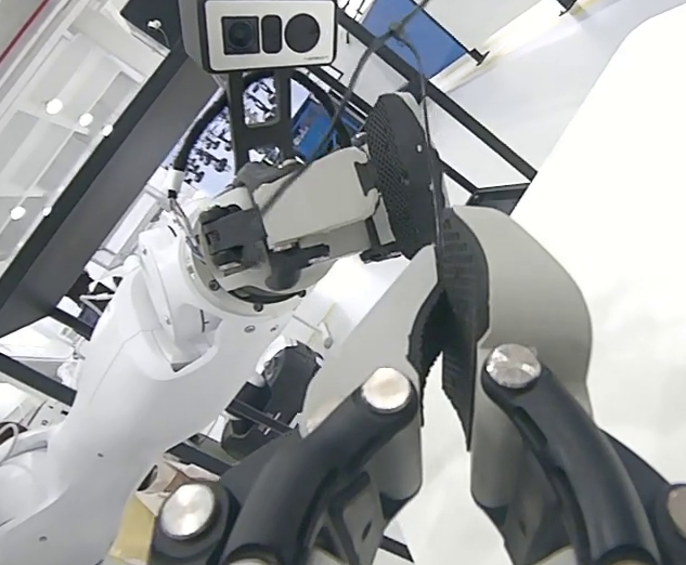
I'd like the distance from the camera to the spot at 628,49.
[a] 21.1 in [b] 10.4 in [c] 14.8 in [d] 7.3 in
a
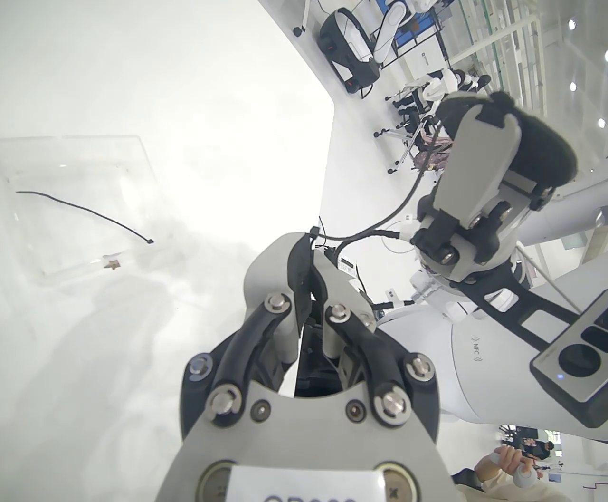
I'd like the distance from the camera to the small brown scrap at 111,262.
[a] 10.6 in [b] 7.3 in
b
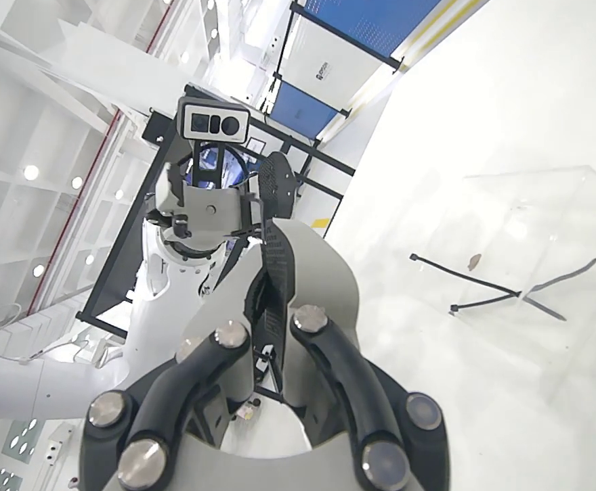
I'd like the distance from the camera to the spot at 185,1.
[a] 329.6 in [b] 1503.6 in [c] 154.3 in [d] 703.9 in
c
